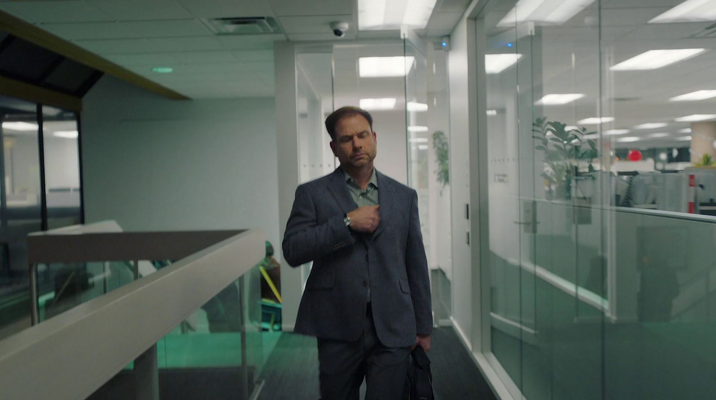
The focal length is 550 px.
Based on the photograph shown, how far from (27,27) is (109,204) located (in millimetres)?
5278

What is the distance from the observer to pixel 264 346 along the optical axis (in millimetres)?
4906

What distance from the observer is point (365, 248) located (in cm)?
185

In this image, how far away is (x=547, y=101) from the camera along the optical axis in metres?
2.76

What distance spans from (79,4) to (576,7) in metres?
3.59

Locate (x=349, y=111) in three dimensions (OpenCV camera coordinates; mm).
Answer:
(-28, -298, 1863)

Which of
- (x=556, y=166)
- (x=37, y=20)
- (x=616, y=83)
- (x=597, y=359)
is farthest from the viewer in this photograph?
(x=37, y=20)

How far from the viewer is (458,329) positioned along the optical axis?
5270mm

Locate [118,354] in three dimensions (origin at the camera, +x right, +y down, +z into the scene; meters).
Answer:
(-0.62, 0.40, 1.44)

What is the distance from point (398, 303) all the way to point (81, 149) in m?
9.53

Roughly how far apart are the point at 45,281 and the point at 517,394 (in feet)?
11.3

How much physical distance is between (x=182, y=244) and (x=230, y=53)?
2.67 m

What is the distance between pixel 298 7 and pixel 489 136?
1.83 metres

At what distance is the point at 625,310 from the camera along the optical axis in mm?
1919

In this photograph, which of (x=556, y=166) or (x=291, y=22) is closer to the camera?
(x=556, y=166)

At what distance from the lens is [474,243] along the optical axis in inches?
177

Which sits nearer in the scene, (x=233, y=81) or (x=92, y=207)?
(x=233, y=81)

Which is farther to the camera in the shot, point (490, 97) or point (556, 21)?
point (490, 97)

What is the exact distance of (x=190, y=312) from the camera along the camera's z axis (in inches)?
85.4

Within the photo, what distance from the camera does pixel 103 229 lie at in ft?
17.9

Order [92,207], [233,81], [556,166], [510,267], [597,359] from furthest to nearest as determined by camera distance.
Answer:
[92,207], [233,81], [510,267], [556,166], [597,359]

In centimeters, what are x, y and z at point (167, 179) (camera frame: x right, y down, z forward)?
(-342, -36, 995)

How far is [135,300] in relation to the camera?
5.13ft
